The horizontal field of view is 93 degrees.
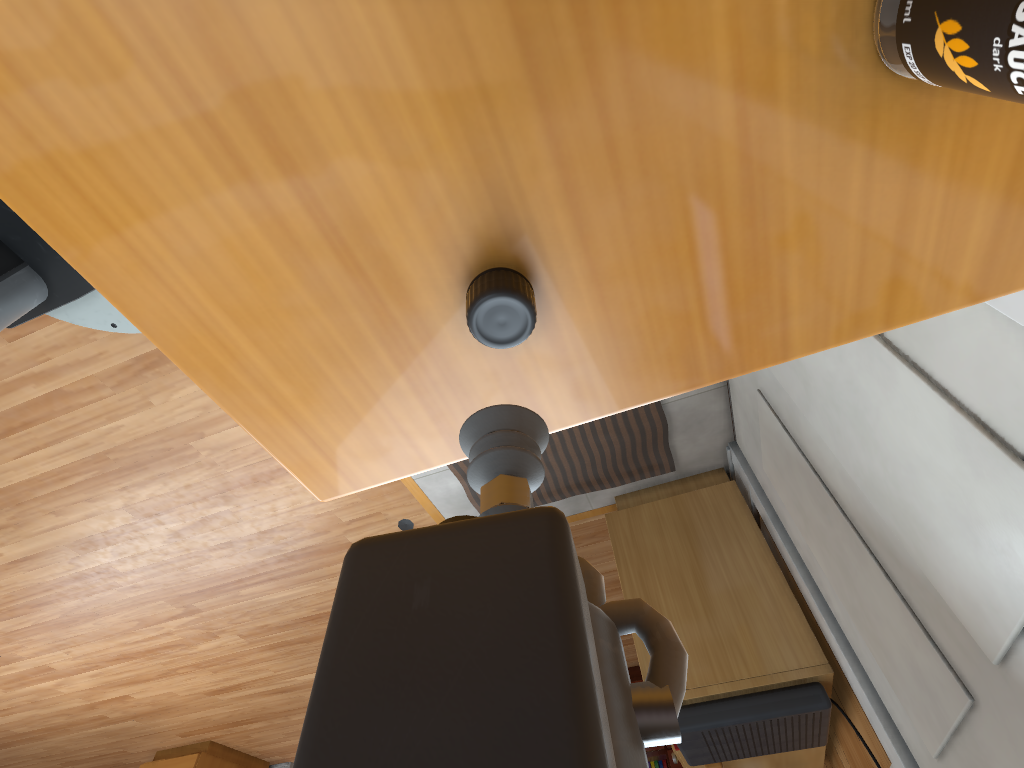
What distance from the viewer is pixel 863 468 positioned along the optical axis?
2.024 feet

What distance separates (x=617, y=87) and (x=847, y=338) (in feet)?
0.499

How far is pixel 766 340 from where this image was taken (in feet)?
0.707

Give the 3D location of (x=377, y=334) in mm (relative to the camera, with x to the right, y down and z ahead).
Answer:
(-57, -21, 204)

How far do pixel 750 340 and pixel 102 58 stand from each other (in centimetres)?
24.8

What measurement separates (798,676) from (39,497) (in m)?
1.978

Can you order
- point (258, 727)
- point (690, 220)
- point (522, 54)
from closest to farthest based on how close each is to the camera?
point (522, 54) → point (690, 220) → point (258, 727)

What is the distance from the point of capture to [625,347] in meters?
0.214

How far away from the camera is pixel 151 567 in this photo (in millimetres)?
1611

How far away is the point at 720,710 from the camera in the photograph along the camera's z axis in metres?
1.021

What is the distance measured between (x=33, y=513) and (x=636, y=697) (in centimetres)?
196.9

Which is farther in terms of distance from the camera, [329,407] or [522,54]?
[329,407]

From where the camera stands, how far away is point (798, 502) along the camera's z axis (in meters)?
0.937

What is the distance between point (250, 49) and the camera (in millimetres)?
141

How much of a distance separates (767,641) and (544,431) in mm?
1213

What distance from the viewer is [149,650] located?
1983mm

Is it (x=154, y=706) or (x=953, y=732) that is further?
(x=154, y=706)

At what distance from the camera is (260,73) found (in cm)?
14.5

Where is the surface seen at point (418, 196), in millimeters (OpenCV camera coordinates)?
(-33, -65, 169)

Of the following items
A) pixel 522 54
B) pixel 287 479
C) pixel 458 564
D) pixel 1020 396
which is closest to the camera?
pixel 458 564

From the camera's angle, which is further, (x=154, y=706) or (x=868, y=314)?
(x=154, y=706)

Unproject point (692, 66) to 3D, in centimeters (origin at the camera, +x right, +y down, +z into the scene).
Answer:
(5.5, -9.7, 14.9)

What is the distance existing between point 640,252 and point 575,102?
58mm
